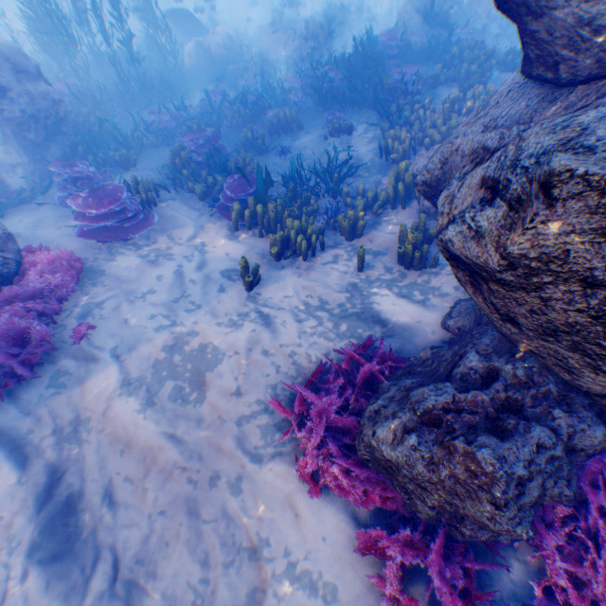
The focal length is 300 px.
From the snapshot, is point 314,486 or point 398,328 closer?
point 314,486

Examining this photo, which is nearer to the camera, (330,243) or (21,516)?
(21,516)

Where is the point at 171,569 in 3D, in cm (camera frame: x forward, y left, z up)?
(342, 148, -301)

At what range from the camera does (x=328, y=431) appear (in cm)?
384

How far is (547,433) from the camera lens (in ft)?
8.43

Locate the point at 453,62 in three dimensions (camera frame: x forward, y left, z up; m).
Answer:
(9.84, -4.87, 7.79)

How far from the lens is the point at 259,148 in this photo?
31.3 ft

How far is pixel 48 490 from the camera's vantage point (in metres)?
3.84

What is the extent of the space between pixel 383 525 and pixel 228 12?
46.4 meters

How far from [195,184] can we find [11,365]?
5.36 metres

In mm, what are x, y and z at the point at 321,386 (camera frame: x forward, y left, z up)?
(4148, -253, -1147)

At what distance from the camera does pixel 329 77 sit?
10.2 metres

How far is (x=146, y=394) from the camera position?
4.42 metres

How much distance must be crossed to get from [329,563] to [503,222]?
12.7ft

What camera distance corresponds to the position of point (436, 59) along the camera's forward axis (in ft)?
35.0

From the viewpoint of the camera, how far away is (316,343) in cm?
492

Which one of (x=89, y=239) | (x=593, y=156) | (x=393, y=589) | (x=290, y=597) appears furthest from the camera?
(x=89, y=239)

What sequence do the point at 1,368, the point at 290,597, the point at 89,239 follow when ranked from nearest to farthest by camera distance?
the point at 290,597
the point at 1,368
the point at 89,239

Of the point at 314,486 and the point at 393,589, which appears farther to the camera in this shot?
the point at 314,486

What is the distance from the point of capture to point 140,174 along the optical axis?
891 centimetres

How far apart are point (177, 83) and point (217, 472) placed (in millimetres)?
17280

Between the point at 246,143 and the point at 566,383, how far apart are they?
1032 centimetres

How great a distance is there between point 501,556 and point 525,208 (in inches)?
132
